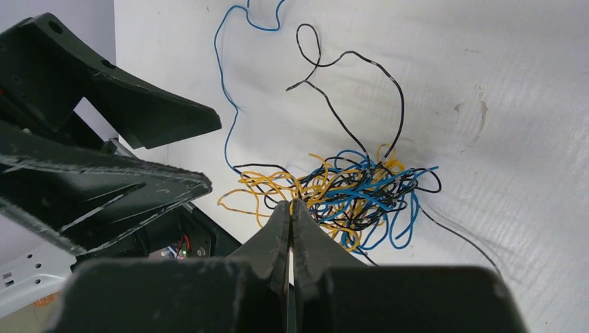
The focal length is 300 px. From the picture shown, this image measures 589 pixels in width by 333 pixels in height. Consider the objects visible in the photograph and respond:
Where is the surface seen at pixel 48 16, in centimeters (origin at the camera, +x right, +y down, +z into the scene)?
(-15.1, -9.3, 18.6)

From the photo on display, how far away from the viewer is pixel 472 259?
213 millimetres

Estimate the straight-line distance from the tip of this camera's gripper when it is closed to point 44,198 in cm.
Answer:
12.6

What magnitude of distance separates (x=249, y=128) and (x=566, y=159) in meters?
0.27

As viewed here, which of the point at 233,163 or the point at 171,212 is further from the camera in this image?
the point at 171,212

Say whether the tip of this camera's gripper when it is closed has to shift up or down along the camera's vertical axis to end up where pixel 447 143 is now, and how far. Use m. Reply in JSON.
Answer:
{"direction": "up", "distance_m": 0.034}

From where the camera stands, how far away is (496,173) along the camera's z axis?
194mm

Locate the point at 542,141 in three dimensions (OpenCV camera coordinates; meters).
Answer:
(0.149, -0.015, 0.176)

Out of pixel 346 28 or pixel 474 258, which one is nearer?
pixel 474 258

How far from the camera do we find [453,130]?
20.7cm

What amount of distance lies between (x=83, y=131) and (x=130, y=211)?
0.09 m

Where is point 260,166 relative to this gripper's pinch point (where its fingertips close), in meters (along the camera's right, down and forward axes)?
(-0.036, -0.019, 0.194)

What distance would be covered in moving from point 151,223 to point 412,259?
1.332 feet

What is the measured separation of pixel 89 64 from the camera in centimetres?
19.2

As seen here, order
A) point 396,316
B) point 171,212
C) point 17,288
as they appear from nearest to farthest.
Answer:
point 396,316
point 17,288
point 171,212

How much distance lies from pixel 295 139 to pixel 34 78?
201mm

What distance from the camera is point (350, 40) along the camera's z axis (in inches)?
9.61

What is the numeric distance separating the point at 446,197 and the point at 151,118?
0.728 ft

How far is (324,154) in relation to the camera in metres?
0.28

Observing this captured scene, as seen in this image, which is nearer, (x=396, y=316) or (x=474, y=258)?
(x=396, y=316)

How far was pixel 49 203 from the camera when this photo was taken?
0.15m

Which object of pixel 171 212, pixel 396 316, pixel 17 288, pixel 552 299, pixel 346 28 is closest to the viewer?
pixel 396 316

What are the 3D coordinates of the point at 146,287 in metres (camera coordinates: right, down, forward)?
(-0.015, 0.012, 0.031)

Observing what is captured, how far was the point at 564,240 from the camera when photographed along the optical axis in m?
0.18

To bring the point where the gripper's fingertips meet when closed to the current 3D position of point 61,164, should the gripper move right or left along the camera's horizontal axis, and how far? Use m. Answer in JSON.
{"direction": "left", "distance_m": 0.105}

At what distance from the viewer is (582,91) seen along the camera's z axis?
16.2cm

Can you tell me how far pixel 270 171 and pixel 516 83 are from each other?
9.02 inches
